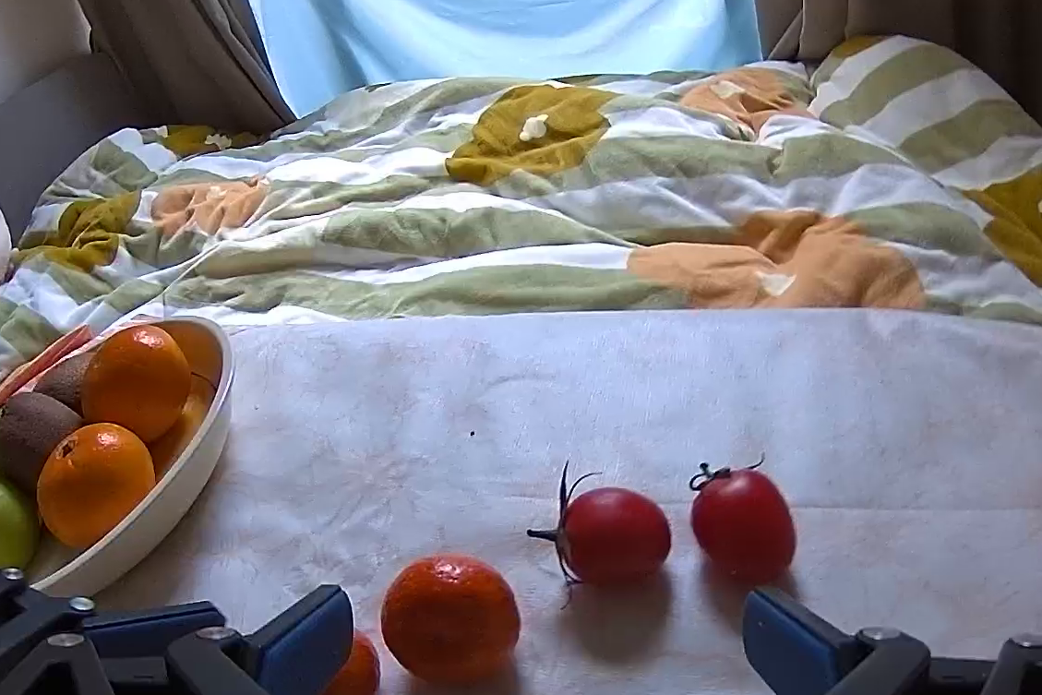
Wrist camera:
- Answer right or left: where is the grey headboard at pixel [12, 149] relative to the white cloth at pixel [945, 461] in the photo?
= left
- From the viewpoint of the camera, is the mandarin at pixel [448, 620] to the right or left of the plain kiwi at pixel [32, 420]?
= right
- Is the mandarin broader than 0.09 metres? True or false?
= False.
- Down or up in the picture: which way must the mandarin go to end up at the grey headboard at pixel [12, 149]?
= up
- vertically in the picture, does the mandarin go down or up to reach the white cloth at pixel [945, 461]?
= up
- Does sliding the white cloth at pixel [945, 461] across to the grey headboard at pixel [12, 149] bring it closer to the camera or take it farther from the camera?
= farther
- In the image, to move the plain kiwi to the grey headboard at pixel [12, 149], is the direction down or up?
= up
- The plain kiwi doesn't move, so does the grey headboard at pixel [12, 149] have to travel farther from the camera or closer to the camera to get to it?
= closer
